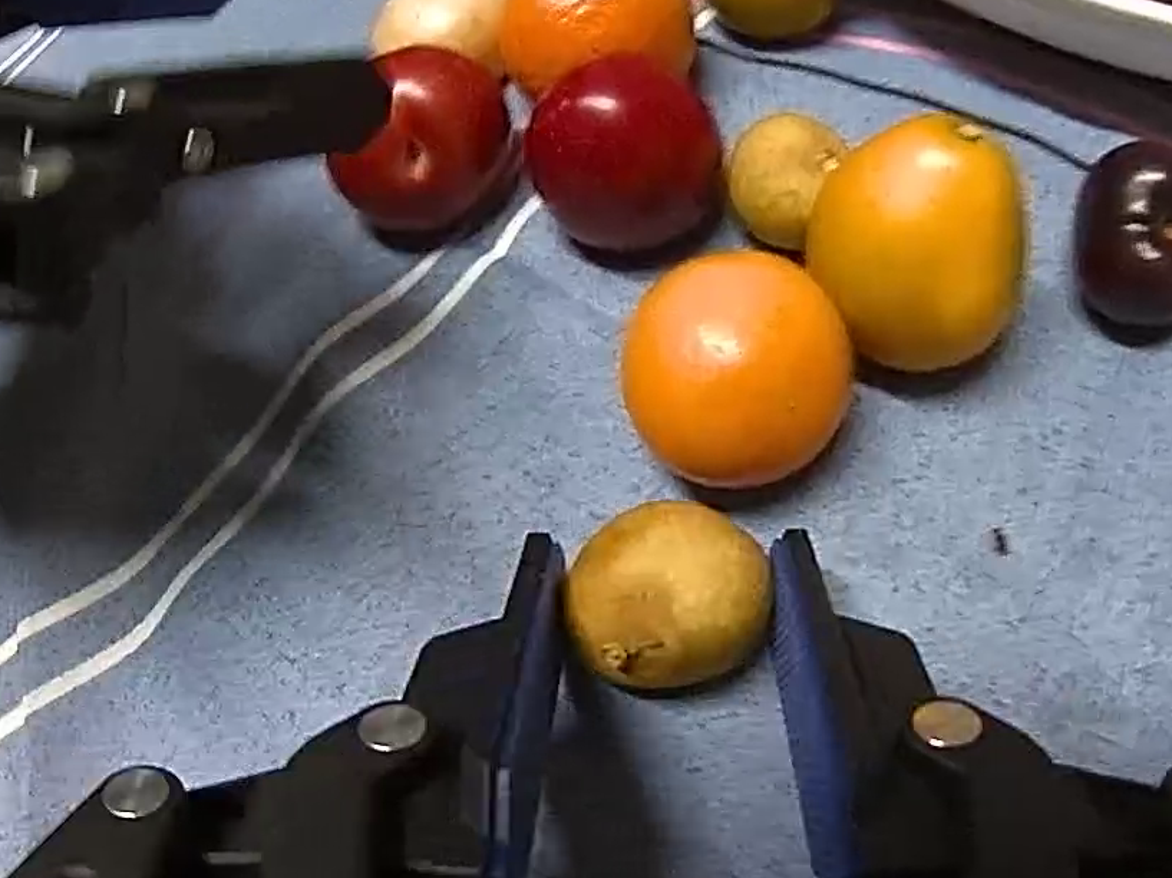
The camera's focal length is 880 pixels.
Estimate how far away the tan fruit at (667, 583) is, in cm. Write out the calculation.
Actual size: about 2.5 cm
Edge pixels: (667, 502), (667, 690)
Size in the image = 690 - 502 = 188 px
Distance = focal length * actual size / size in the image = 880 * 2.5 / 188 = 11.7 cm
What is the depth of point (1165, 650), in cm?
10.8
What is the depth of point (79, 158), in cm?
8.7
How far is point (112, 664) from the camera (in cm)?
13.1
